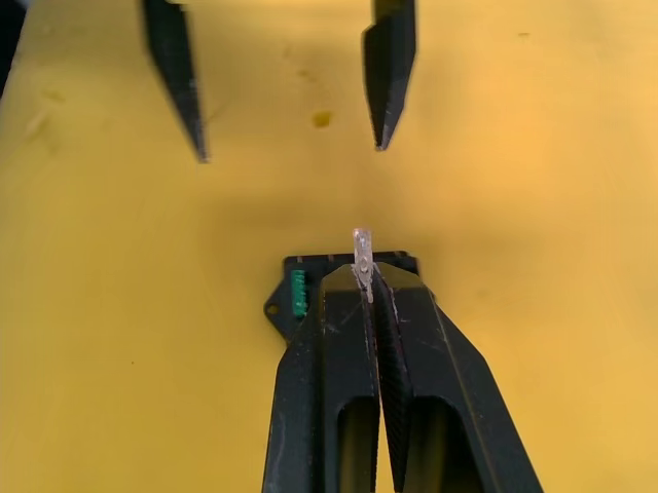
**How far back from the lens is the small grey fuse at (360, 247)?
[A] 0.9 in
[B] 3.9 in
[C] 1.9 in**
B

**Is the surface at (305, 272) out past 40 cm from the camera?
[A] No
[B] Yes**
A

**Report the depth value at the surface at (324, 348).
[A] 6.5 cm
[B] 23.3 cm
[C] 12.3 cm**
A

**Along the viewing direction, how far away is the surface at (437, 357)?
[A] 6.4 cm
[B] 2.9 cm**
A

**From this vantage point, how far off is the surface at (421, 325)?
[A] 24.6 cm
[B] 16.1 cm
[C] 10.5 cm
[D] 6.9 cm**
D

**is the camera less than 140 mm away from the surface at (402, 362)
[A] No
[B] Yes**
B

